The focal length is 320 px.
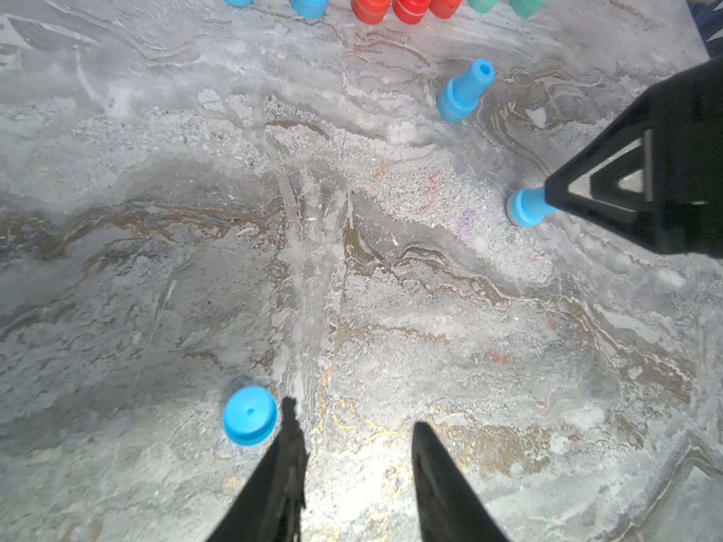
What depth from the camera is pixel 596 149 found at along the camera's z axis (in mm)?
172

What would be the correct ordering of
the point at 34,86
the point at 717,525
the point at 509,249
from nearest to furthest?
the point at 34,86, the point at 509,249, the point at 717,525

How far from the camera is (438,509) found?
2.99 inches

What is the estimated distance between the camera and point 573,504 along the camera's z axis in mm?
220

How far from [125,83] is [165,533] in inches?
8.39

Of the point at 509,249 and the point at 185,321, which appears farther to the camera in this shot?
the point at 509,249

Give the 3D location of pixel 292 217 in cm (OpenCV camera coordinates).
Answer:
(-4.1, -3.0, 19.0)

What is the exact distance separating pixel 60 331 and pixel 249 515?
5.83 inches

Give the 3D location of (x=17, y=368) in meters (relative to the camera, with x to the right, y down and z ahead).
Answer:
(-0.152, 0.040, 0.143)

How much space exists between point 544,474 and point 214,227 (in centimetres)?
25.0

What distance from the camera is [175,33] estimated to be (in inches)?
7.24

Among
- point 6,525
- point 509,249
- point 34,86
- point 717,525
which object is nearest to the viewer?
point 6,525

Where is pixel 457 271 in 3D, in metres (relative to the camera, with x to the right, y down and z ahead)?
(0.064, -0.001, 0.218)

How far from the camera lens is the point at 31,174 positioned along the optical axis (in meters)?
0.154

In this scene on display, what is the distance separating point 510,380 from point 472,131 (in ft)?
0.545

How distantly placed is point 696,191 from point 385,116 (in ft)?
0.535

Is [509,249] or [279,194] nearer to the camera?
[279,194]

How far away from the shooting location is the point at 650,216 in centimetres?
15.8

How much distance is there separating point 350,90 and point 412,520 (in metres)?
0.247

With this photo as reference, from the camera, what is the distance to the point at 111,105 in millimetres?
168

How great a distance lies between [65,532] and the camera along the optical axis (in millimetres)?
141

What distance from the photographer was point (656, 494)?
24.2 centimetres
